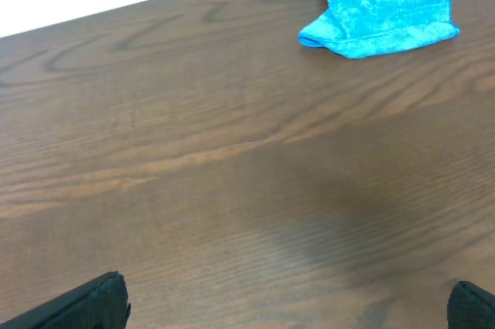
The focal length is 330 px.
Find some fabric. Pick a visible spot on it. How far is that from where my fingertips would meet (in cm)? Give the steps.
Where the fingertips would meet: at (285, 304), depth ≈ 9.5 cm
Fabric: at (363, 29), depth ≈ 41.2 cm
Ahead = object depth − fingertip depth = 41.2 − 9.5 = 31.7 cm
Right of the fingertips ≈ 9.7 cm
Down from the fingertips ≈ -22.6 cm
Total distance = √(ahead² + right² + down²) = √(31.7² + 9.7² + (-22.6)²) = 40.1 cm
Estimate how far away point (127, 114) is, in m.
0.410
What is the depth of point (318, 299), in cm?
28.0
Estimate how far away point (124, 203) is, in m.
0.347
